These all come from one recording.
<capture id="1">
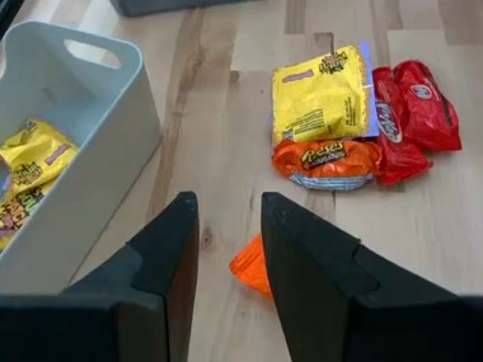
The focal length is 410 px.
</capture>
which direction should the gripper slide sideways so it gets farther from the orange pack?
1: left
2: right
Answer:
1
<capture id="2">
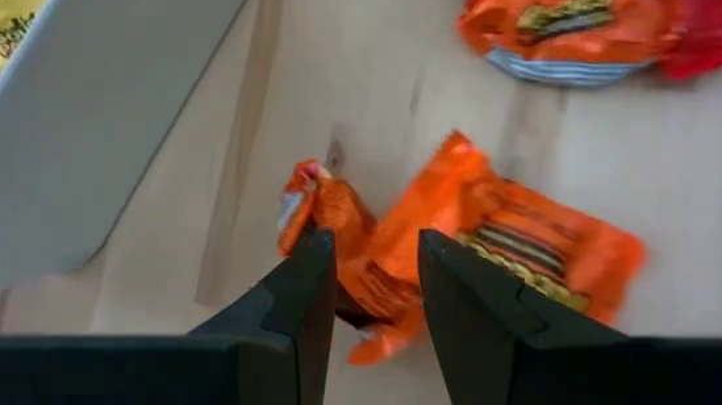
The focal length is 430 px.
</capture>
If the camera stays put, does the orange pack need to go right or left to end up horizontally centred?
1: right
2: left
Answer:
2
